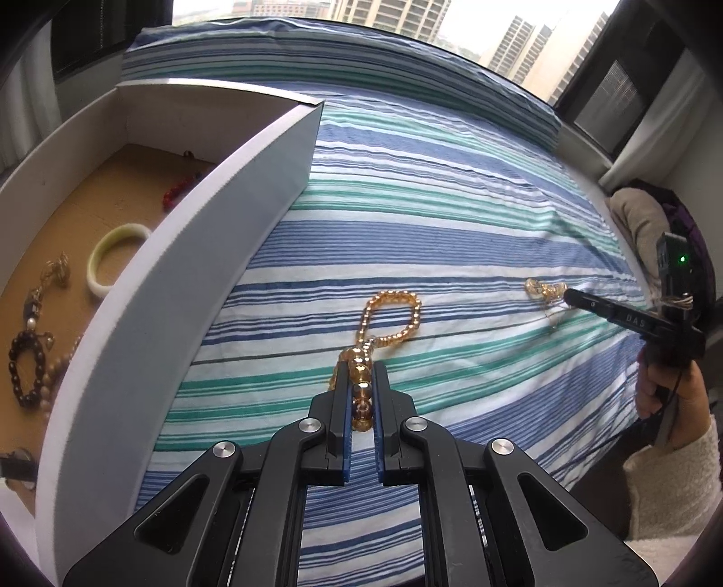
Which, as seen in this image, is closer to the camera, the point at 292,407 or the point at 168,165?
the point at 292,407

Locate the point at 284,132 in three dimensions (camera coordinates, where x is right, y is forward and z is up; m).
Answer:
(-0.052, 0.165, 0.115)

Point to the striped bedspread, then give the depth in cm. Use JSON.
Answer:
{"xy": [452, 226], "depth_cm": 31.3}

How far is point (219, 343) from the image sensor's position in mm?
185

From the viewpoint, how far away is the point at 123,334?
0.088 metres

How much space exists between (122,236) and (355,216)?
0.788ft

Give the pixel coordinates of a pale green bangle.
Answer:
(118,258)

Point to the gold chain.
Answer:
(540, 289)

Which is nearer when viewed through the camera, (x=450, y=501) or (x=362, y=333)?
(x=450, y=501)

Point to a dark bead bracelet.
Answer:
(27, 366)

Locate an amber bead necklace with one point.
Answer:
[391,316]

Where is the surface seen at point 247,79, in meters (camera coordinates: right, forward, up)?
(-0.227, 0.402, 0.446)

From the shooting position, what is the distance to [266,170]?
17.2 cm

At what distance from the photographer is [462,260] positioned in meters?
0.291

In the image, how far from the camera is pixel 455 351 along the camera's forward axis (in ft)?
0.762

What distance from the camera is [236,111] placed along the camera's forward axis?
0.673 ft

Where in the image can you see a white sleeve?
[669,479]

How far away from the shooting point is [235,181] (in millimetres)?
139

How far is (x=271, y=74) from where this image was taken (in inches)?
16.20

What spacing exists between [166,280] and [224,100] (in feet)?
0.671

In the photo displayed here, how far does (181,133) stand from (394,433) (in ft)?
1.172

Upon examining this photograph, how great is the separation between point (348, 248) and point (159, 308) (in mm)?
177

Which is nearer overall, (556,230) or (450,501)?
(450,501)
